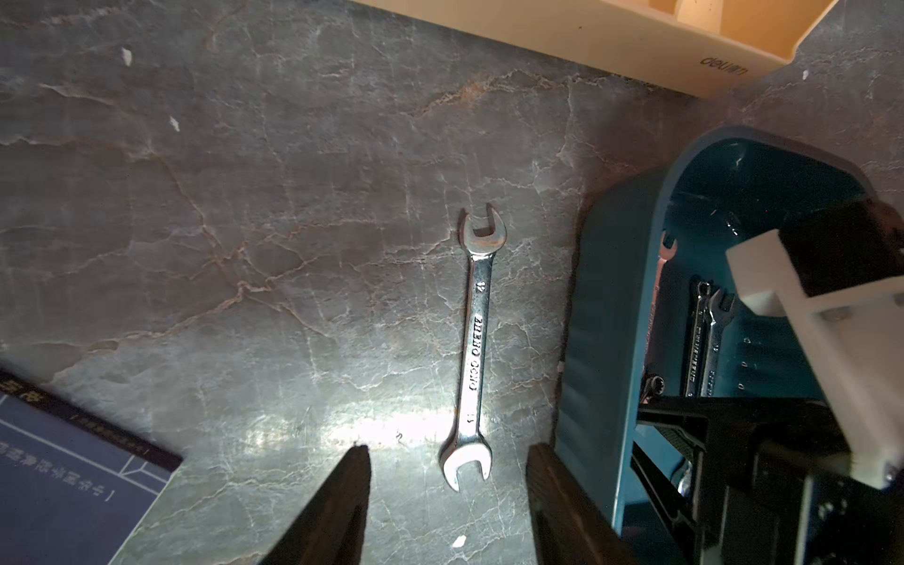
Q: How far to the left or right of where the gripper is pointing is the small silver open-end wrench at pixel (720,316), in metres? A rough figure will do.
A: 0.19 m right
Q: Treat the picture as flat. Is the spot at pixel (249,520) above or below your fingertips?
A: below
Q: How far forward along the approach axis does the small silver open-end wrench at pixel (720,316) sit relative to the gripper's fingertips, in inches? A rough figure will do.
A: 5 in
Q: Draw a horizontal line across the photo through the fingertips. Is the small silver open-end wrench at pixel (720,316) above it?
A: yes
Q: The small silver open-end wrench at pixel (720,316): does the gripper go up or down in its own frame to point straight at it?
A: down
